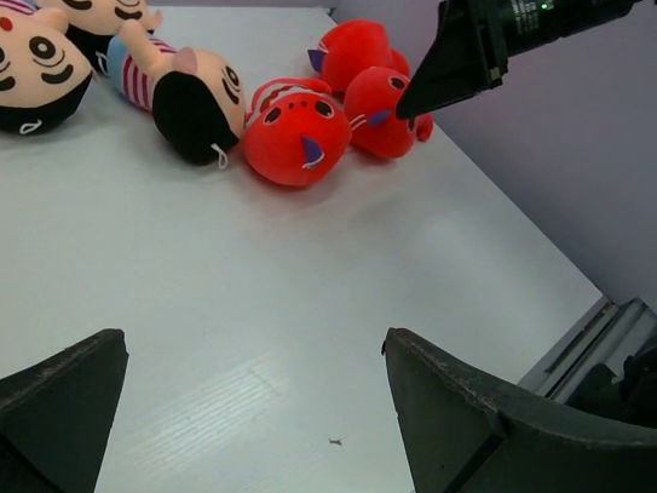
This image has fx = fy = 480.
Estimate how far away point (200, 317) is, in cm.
42.5
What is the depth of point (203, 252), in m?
0.467
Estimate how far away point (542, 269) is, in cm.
67.3
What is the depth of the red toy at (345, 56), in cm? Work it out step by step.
Physical size ~ 11.3 cm
Opposite edges: (312, 65), (390, 45)
Apparent size = sqrt((390 - 312)**2 + (65 - 45)**2) = 81 px
Distance = focal length * physical size / apparent size = 480 * 11.3 / 81 = 67.0 cm
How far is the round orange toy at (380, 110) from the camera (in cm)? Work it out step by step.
Physical size ~ 11.6 cm
Opposite edges: (359, 75), (406, 152)
Apparent size = sqrt((406 - 359)**2 + (152 - 75)**2) = 90 px
Distance = focal length * physical size / apparent size = 480 * 11.6 / 90 = 61.9 cm
